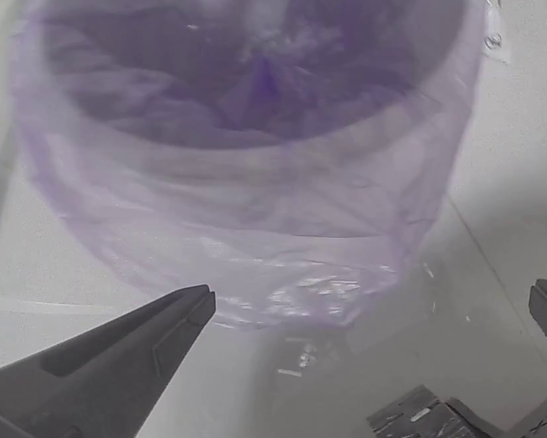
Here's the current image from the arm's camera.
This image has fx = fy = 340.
* **closer to viewer the spot at pixel 94,273 vs the spot at pixel 167,330:** The spot at pixel 167,330.
* **depth at the spot at pixel 223,7:** 22.0cm.
* **camera proximity the spot at pixel 510,324 vs the spot at pixel 232,188:** The spot at pixel 232,188.
* **the spot at pixel 389,124 camera depth:** 10.0cm.
* **sensor-to-spot at pixel 214,407 distance:** 30.7cm.
* **real distance the spot at pixel 214,407 to the spot at pixel 167,330:** 26.0cm.
